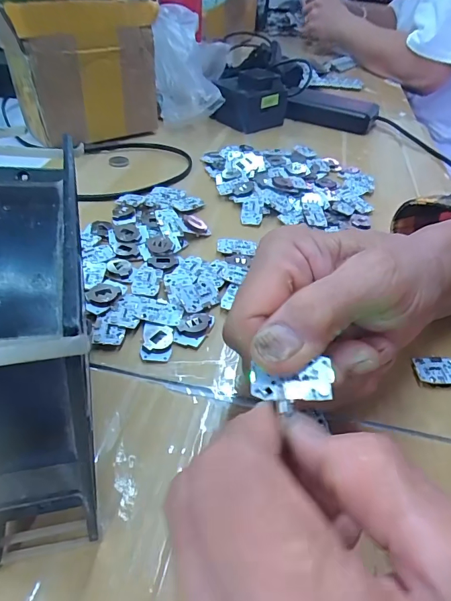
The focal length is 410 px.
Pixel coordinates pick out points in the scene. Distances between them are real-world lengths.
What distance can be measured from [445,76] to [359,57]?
173mm

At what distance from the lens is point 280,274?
0.560ft

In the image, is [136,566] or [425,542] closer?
[425,542]

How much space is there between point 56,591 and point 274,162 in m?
0.381

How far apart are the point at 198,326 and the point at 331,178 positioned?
255 mm

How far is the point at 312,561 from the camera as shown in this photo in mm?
75

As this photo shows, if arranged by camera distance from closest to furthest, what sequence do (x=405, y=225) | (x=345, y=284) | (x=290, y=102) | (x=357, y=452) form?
(x=357, y=452) < (x=345, y=284) < (x=405, y=225) < (x=290, y=102)

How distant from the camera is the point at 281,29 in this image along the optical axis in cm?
107.0

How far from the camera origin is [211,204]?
0.359m

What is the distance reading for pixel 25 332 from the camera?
0.105 meters

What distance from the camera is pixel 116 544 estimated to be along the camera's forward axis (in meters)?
0.162

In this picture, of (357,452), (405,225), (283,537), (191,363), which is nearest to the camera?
(283,537)

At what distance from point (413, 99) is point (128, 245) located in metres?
0.769

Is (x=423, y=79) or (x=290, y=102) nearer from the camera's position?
(x=290, y=102)

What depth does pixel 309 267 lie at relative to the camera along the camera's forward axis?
0.174 m

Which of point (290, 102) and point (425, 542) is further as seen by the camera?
point (290, 102)

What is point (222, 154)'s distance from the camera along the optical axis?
415 mm

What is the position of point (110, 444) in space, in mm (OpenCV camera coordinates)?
(-55, 69, 194)

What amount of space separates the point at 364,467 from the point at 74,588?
120 millimetres

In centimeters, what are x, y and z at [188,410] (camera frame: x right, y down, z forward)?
(-1.9, 5.7, 21.0)

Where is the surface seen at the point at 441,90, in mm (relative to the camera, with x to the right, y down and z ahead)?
(415, -404, 778)

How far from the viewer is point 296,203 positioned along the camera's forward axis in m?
0.359

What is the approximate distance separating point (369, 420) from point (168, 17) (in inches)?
18.33
